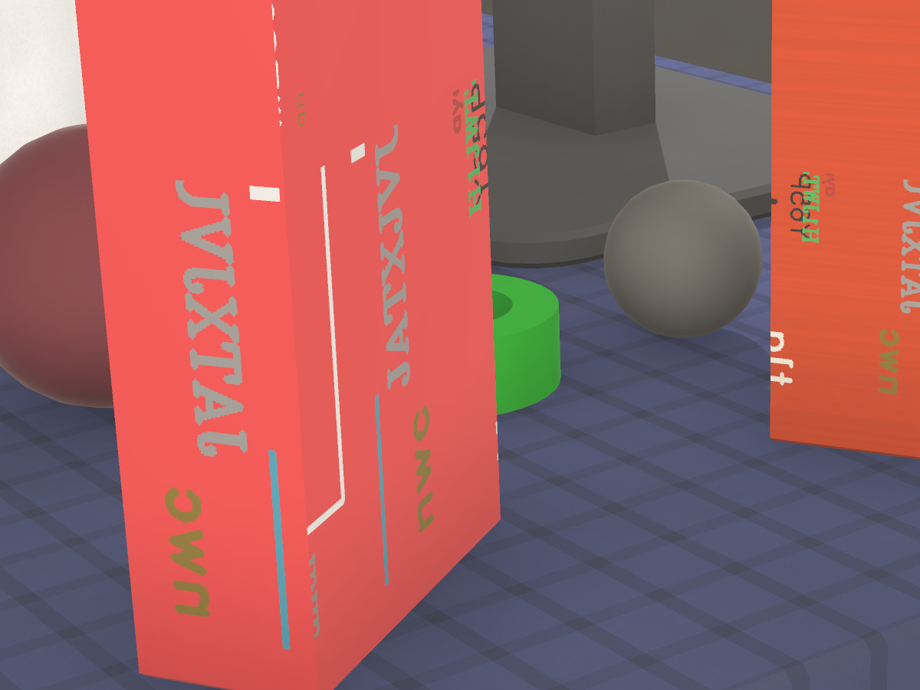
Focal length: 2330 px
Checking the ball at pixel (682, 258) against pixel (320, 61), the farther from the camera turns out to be the ball at pixel (682, 258).
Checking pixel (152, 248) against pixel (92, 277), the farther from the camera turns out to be pixel (92, 277).
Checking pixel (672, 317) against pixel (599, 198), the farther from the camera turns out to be pixel (599, 198).
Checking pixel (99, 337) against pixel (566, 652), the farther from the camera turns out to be pixel (99, 337).
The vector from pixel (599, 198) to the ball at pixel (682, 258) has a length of 11.4 cm.
